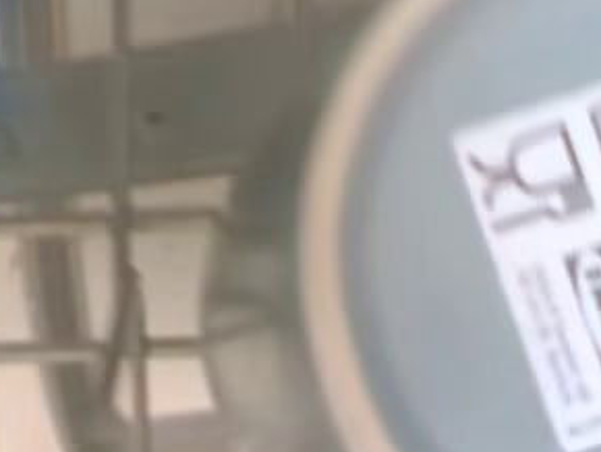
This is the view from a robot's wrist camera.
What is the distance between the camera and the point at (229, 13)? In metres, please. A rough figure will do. Approx. 0.51 metres
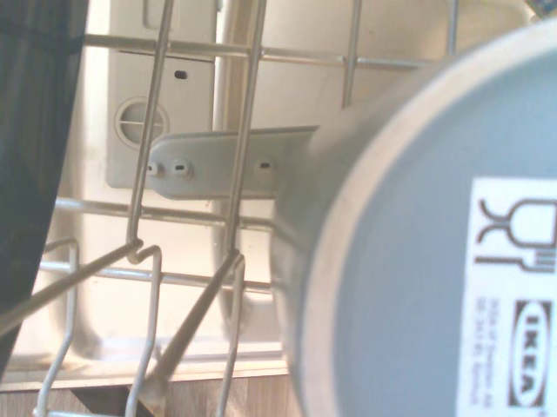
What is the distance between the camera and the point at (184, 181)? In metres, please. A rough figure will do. Approx. 0.22 metres
